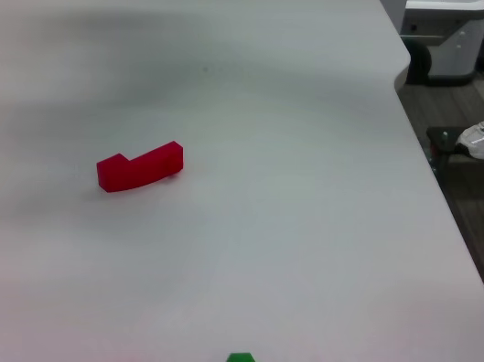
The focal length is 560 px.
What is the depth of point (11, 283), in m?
0.254
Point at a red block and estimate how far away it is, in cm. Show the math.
Position in the image: (119, 174)
Opposite edges: (98, 177), (182, 158)
Size in pixels = √((182 - 98)² + (177 - 158)²) = 86 px
Actual size ≈ 4.8 cm
Distance = focal length · actual size / size in pixels = 560 · 4.8 / 86 = 31.3 cm
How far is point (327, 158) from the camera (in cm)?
33.0
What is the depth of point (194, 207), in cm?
29.6
